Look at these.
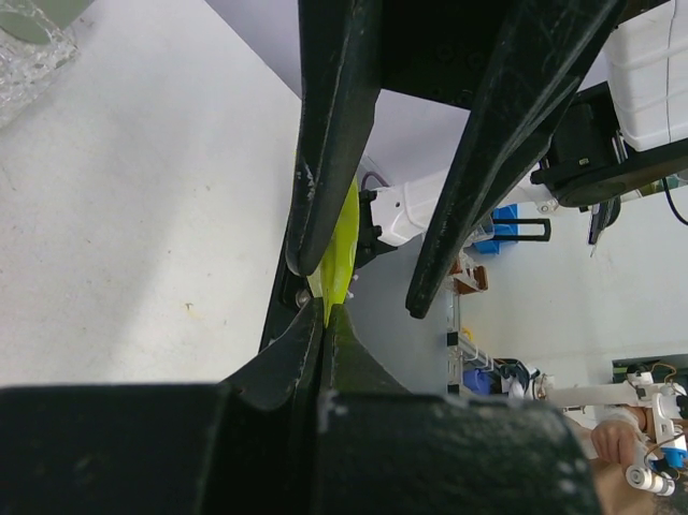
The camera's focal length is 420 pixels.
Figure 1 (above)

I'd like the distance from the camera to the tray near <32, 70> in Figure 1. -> ~0.312 metres
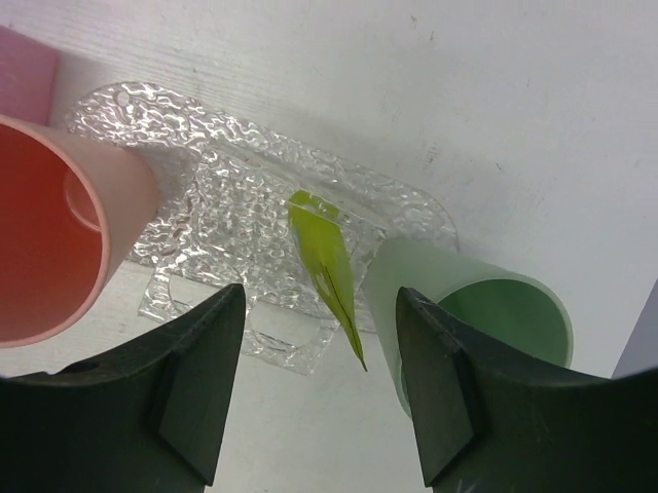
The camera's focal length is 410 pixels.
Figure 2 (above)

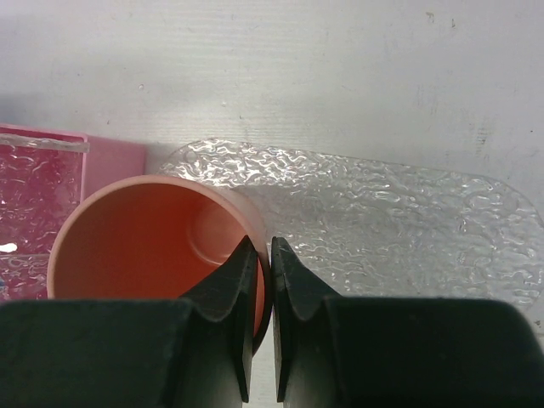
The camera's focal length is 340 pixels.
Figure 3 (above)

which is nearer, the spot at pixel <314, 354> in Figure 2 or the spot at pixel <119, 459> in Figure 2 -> The spot at pixel <119, 459> in Figure 2
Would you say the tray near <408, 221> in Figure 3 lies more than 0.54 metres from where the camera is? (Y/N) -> N
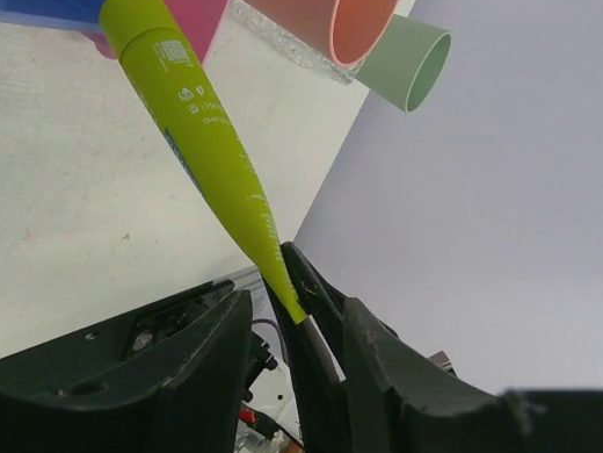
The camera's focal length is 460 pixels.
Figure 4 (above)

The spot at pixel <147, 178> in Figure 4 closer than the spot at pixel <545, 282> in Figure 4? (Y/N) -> Y
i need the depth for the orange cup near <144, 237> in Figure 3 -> ~0.174 metres
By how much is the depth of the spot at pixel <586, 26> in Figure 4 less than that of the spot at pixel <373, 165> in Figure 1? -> 0.237 metres
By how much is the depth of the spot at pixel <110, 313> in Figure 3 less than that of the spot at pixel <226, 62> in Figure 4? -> 0.382 metres
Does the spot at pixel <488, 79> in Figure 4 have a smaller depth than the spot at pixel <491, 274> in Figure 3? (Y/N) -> N
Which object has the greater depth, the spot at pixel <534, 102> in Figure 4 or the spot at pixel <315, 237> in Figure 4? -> The spot at pixel <315, 237> in Figure 4
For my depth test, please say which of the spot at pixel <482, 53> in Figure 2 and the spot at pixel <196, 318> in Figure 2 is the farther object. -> The spot at pixel <482, 53> in Figure 2
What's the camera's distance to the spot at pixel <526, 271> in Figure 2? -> ~0.325 metres
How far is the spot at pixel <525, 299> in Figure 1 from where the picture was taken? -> ~2.333 metres
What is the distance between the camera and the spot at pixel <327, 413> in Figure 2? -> ~0.333 metres
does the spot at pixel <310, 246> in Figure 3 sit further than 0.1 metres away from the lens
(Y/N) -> Y
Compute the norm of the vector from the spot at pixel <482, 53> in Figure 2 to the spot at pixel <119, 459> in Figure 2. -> ~0.304 metres
